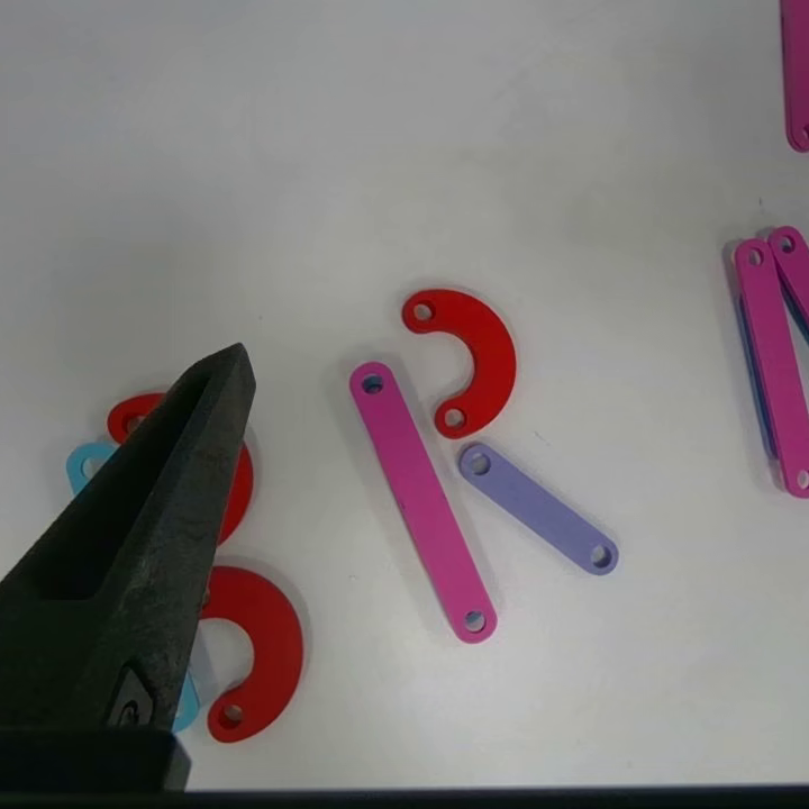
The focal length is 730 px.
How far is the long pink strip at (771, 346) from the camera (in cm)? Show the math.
True size ≈ 12.9 cm
Edge pixels: (748, 240), (805, 497)
Size in pixels = √((805 − 748)² + (497 − 240)²) = 263 px
Distance = focal length × true size ÷ size in pixels = 730 × 12.9 ÷ 263 = 35.8 cm
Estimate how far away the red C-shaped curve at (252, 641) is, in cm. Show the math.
True size ≈ 6.5 cm
Edge pixels: (249, 571), (257, 732)
Size in pixels = √((257 − 249)² + (732 − 571)²) = 161 px
Distance = focal length × true size ÷ size in pixels = 730 × 6.5 ÷ 161 = 29.5 cm
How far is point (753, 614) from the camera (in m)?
0.35
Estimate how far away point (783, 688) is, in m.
0.35
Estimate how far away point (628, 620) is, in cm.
33.9
